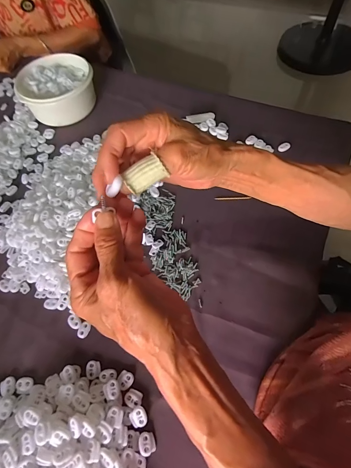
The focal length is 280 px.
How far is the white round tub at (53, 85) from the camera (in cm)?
62.2
